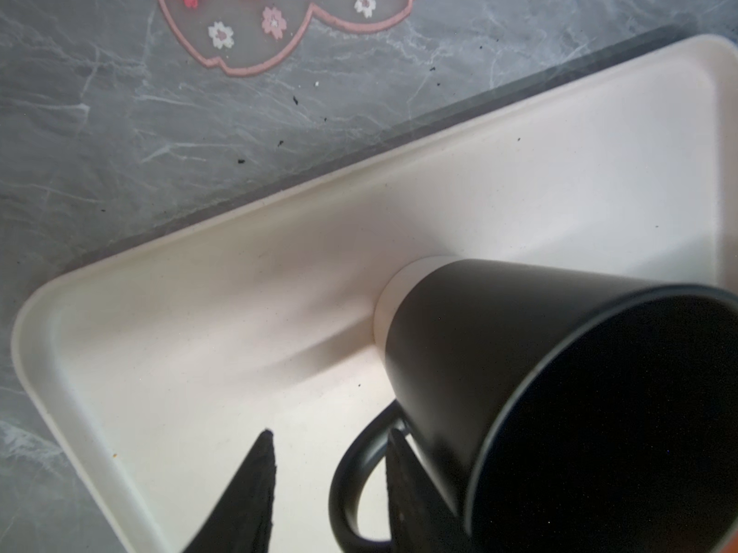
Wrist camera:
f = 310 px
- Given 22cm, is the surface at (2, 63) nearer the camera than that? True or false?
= True.
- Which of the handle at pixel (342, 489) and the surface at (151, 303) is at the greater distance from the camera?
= surface at (151, 303)
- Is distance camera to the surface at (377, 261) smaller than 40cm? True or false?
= True.
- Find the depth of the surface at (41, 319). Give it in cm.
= 11.8
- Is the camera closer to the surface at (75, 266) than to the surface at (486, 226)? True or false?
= True.
